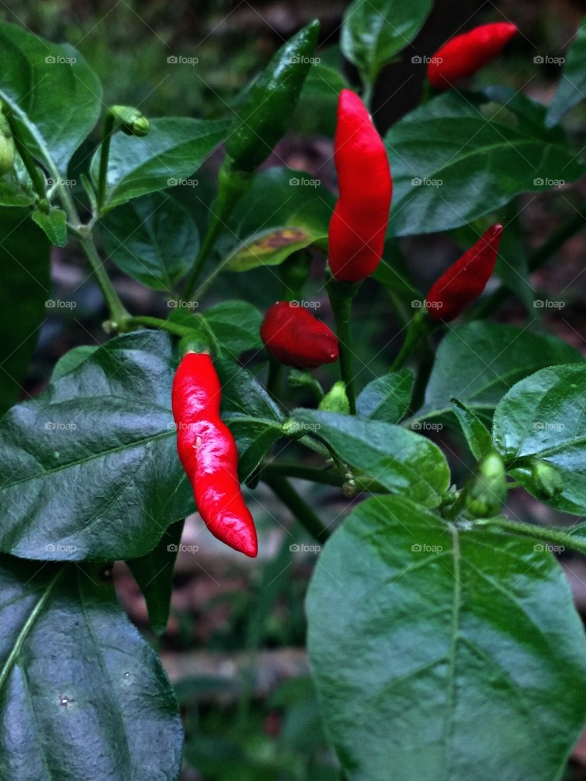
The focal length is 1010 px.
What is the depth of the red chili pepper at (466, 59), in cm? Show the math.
Opposite edges: (429, 84), (513, 24)
Actual size ≈ 2.9 cm
Size in pixels = √((513 − 429)² + (84 − 24)²) = 103 px
Depth = focal length × actual size / size in pixels = 1010 × 2.9 / 103 = 28.4 cm
